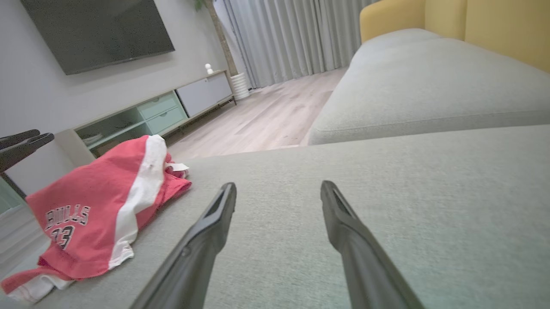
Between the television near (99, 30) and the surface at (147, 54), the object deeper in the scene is the surface at (147, 54).
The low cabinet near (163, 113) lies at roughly 7 ft from the camera.
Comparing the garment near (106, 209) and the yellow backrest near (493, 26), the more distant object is the yellow backrest.
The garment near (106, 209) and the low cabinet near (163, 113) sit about 7 ft from each other.
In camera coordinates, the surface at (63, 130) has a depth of 5 ft.
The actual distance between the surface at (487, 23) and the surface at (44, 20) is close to 9 ft.
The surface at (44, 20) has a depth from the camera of 5 ft.
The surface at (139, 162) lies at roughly 1 ft from the camera.
